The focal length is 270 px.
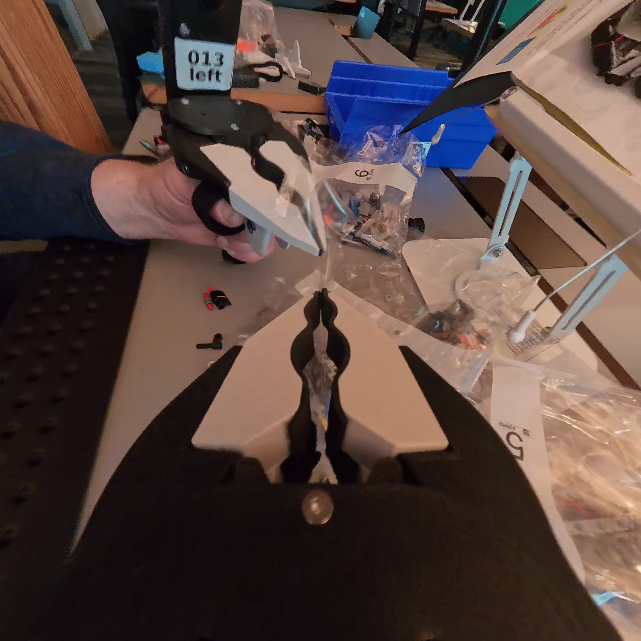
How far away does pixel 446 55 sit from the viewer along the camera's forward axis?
336.5 centimetres

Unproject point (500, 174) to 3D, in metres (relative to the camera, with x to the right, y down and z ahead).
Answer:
(0.368, -0.297, 0.549)

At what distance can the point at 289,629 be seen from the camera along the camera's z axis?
0.037 metres

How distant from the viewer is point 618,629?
0.150 meters

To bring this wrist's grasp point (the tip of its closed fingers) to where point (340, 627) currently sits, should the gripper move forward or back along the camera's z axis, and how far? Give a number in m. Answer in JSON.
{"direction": "back", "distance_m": 0.115}

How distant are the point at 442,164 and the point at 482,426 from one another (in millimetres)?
607

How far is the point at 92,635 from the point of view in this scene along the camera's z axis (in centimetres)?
3.6

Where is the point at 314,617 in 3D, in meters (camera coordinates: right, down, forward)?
(-0.001, 0.042, 0.038)

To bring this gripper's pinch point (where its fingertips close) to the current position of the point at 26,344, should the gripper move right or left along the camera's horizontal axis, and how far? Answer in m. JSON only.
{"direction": "left", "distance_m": 0.250}

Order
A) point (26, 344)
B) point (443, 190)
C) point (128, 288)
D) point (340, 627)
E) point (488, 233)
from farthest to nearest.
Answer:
point (443, 190) → point (488, 233) → point (128, 288) → point (26, 344) → point (340, 627)

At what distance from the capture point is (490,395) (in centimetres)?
23.2

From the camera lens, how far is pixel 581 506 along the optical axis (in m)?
0.190

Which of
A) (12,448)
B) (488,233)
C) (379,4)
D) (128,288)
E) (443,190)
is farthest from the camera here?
(379,4)

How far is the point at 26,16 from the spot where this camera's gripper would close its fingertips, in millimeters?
735

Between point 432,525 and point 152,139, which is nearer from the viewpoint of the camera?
point 432,525

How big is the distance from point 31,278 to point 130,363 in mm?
138

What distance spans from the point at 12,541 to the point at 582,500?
1.217 feet

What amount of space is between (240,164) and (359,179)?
26.1cm

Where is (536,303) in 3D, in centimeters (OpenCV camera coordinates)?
(27.4, -2.1, 34.2)

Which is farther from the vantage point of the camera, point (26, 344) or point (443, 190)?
point (443, 190)

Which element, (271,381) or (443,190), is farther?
(443,190)

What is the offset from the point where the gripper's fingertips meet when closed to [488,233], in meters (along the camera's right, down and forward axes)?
(0.264, -0.123, 0.272)

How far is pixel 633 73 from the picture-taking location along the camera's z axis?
0.177 metres

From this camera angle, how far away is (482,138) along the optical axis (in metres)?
0.491

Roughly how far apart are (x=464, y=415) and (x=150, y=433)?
0.080 meters

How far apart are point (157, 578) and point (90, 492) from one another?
223mm

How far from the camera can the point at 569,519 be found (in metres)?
0.186
